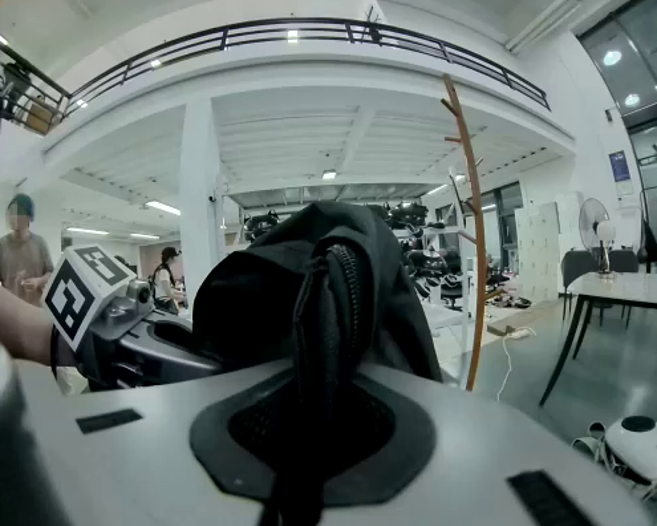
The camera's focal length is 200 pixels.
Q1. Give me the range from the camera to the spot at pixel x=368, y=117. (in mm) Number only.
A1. 1918

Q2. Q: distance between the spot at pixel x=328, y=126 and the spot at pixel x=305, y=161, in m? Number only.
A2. 1.032

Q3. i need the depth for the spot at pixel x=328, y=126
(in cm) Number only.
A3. 230.7

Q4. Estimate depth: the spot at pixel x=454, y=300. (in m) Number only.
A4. 3.395

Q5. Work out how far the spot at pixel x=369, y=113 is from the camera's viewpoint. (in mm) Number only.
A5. 1851

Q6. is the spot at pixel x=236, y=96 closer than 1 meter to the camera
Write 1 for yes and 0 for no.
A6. 0

